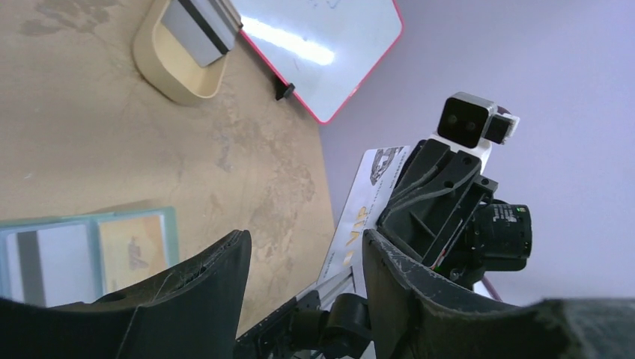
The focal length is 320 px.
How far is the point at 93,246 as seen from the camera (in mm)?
288

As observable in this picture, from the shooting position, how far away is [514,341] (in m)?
0.040

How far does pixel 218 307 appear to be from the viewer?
99 millimetres

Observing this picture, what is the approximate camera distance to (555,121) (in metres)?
0.605

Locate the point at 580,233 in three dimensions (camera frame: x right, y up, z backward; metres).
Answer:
(0.478, -0.095, -0.589)

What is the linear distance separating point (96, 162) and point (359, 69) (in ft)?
1.782

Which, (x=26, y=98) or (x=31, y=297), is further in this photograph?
(x=26, y=98)

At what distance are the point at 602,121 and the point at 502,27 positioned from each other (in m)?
0.254

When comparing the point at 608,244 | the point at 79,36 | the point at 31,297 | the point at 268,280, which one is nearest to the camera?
the point at 31,297

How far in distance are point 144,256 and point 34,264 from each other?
86 millimetres

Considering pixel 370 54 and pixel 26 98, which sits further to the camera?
pixel 370 54

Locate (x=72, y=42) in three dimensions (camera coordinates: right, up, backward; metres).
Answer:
(-0.242, 0.136, -0.308)

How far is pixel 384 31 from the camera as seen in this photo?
0.698m

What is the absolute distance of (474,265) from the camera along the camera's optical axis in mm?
344

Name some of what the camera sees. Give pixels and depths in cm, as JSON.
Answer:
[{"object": "tray", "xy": [168, 71], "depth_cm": 35.9}]

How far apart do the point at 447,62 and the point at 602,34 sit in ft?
0.848

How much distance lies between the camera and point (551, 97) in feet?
1.989

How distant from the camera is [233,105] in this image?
513 millimetres
